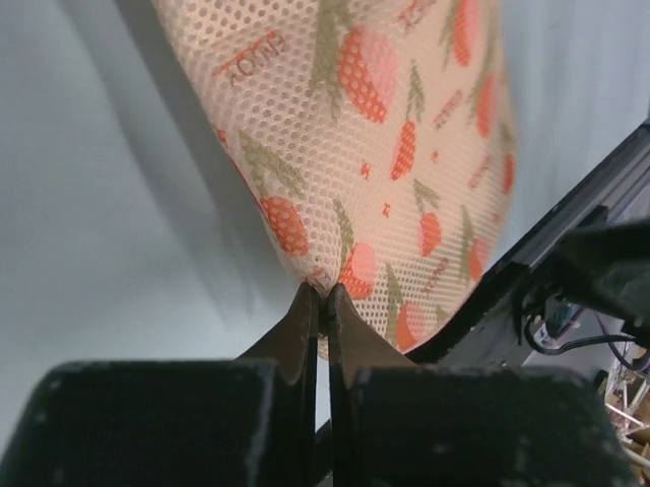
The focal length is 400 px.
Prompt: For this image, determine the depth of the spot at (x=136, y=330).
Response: 14.4 cm

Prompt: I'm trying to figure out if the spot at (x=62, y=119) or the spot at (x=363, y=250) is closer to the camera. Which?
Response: the spot at (x=62, y=119)

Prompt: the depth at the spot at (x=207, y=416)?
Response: 3.2 cm

